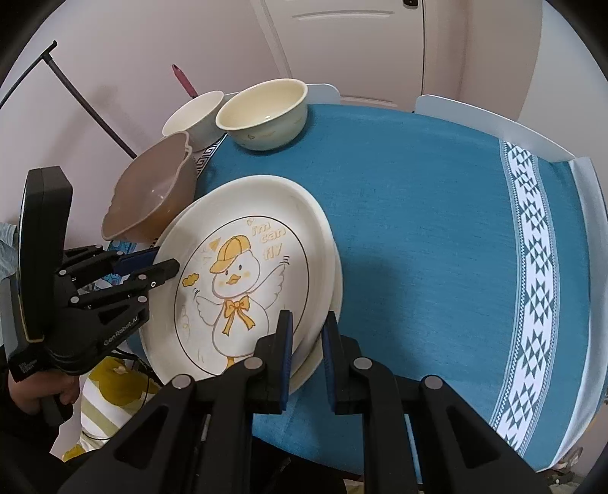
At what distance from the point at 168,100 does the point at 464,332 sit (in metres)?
0.968

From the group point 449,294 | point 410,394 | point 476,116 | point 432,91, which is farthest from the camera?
point 432,91

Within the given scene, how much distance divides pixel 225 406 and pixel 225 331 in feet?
0.294

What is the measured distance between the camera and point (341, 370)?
0.071m

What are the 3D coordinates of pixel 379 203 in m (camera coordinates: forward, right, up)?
(0.201, 0.067, 0.049)

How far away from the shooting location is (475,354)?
0.131 metres

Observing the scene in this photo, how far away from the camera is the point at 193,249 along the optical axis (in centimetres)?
17.2

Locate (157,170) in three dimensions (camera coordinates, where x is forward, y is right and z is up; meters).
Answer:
(0.271, -0.212, 0.127)

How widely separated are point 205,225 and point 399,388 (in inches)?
6.59

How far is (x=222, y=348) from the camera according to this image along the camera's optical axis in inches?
5.30

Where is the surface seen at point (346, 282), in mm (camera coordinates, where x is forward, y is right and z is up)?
(178, 32, -19)

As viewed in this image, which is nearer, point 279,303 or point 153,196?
point 279,303

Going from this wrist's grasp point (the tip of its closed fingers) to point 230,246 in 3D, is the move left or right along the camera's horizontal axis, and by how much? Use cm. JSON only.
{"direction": "left", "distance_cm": 5.4}

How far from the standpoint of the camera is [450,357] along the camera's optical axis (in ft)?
0.446

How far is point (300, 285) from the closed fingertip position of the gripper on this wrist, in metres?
0.022

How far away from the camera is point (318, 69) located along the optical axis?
3.163 ft

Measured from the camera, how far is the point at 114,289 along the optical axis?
11.1 centimetres

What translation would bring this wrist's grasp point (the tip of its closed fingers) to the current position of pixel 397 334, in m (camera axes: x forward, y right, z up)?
(0.024, 0.065, -0.019)

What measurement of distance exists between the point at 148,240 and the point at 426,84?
1.271 meters

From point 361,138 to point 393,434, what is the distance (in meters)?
0.272

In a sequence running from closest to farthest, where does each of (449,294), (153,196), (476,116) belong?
(449,294)
(476,116)
(153,196)

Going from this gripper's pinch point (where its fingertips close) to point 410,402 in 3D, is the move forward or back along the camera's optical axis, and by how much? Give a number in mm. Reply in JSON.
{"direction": "back", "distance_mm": 70}

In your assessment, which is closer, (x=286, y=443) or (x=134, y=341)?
(x=286, y=443)

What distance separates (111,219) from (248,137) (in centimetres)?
20.0

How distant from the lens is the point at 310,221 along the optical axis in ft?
0.427

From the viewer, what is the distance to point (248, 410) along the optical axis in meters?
0.057

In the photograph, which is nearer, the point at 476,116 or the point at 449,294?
the point at 449,294
